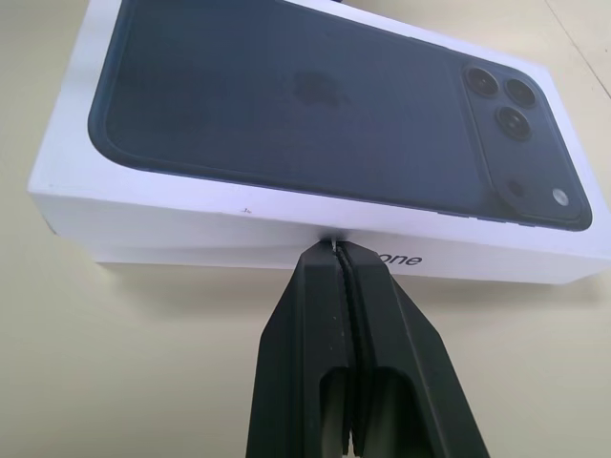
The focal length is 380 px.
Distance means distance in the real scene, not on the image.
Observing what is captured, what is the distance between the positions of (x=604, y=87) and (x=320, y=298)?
9.22 inches

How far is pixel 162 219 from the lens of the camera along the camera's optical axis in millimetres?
86

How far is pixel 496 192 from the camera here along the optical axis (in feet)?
0.38

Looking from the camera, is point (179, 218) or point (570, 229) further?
point (570, 229)

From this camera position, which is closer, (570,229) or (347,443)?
(347,443)

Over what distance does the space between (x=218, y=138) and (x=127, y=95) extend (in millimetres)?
24

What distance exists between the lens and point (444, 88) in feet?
0.42

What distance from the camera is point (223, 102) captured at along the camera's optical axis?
0.10 meters

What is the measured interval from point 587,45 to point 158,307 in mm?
276

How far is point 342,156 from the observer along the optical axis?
0.10 meters

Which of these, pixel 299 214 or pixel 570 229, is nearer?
pixel 299 214

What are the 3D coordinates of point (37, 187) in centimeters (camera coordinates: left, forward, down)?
(5.4, 7.7, -0.8)

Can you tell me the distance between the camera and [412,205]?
0.10 metres

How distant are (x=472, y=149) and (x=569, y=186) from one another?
0.129 feet

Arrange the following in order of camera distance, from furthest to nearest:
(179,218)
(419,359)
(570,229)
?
(570,229) → (179,218) → (419,359)

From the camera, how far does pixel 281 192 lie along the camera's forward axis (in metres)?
0.09

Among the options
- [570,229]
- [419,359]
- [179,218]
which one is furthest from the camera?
[570,229]

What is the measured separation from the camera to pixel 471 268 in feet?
0.40

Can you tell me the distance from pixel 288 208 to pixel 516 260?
0.255 feet

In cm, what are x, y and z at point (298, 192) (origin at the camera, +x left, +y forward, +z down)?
(0.0, 9.2, -0.9)

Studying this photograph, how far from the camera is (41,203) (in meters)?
0.08

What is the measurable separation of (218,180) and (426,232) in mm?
55

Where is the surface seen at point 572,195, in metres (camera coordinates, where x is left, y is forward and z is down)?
(-0.092, 0.126, -0.011)
